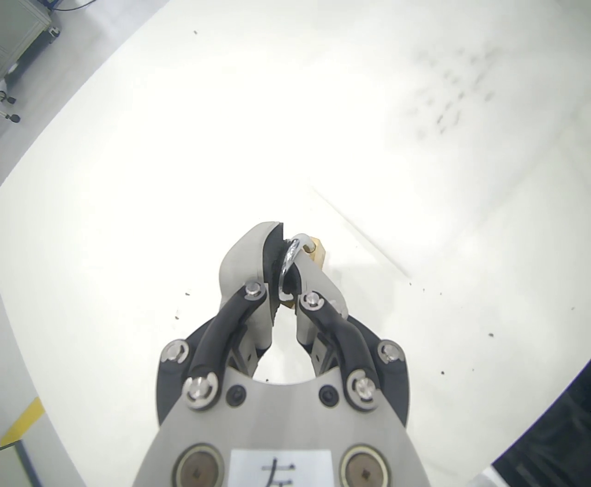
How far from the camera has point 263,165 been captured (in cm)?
20.5

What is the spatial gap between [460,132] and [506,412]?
0.220m

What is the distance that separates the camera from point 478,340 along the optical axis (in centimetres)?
15.5

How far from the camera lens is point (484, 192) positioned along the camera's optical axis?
0.545 ft

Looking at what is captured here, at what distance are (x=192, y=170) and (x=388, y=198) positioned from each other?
187 mm

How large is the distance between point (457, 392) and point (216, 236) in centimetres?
23.0

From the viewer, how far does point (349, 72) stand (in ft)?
0.663

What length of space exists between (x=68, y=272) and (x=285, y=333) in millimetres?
253

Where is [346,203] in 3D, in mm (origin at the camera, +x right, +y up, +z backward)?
(51, 34, -185)

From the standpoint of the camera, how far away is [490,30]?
0.592 feet

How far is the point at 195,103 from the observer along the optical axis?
0.233 m

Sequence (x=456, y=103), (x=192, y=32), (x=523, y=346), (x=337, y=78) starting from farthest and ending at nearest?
(x=192, y=32), (x=337, y=78), (x=456, y=103), (x=523, y=346)

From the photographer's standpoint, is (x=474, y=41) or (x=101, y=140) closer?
(x=474, y=41)

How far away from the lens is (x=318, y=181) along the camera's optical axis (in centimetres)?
19.3

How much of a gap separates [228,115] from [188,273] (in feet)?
0.533

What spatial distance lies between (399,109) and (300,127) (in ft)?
0.288

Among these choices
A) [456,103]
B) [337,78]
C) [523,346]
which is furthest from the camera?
[337,78]

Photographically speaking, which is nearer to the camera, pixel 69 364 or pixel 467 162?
pixel 467 162

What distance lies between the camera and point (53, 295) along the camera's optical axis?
235 mm

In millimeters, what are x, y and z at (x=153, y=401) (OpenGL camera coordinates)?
(-124, -147, -195)

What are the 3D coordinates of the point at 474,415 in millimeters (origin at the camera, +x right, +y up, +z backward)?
(139, -127, -148)

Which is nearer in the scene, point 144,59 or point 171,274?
point 171,274

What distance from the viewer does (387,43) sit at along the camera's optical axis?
0.199 metres
